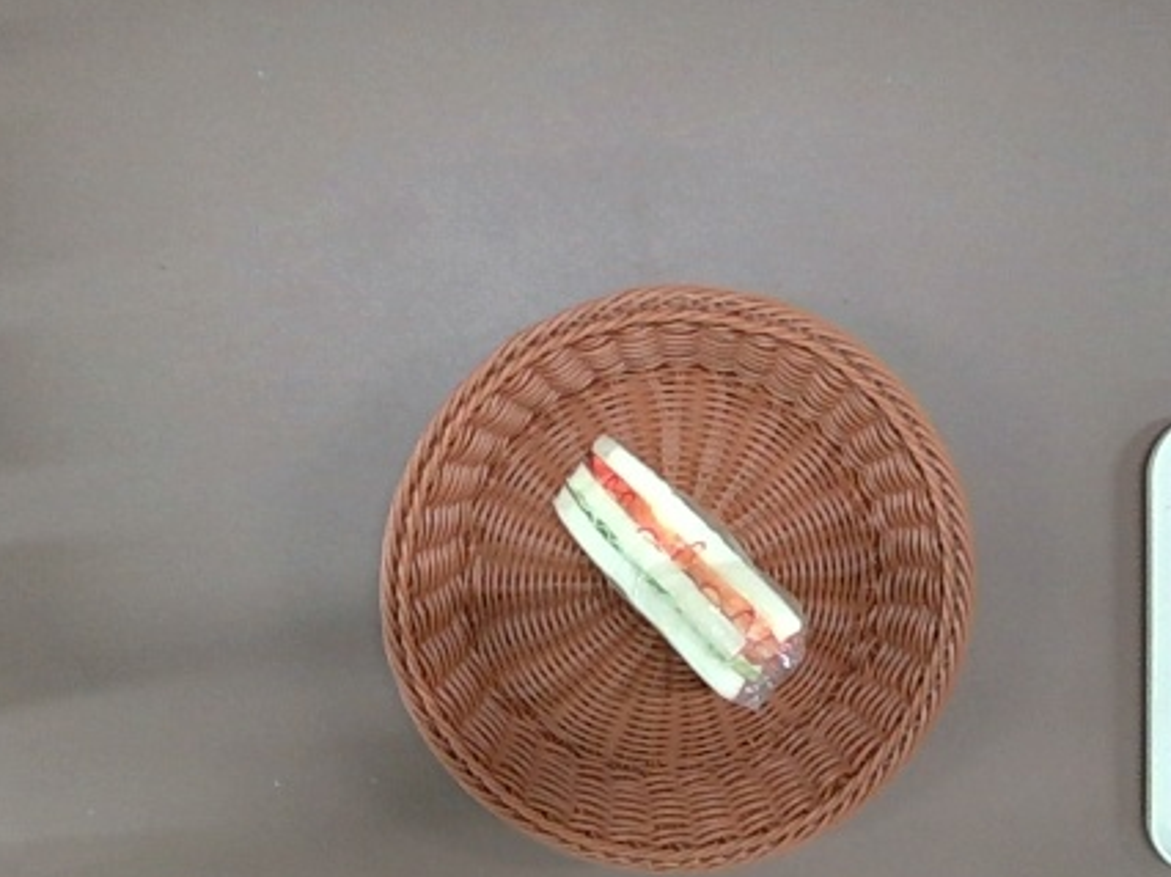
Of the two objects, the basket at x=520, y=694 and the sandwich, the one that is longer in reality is the basket.
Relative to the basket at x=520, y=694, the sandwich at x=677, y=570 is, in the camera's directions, 7.8 cm to the right, 6.6 cm up and 9.2 cm back.
